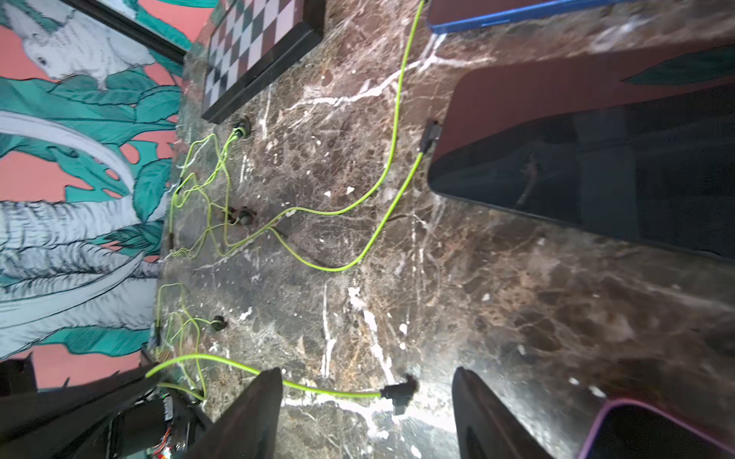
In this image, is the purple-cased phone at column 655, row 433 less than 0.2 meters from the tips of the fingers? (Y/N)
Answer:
Y
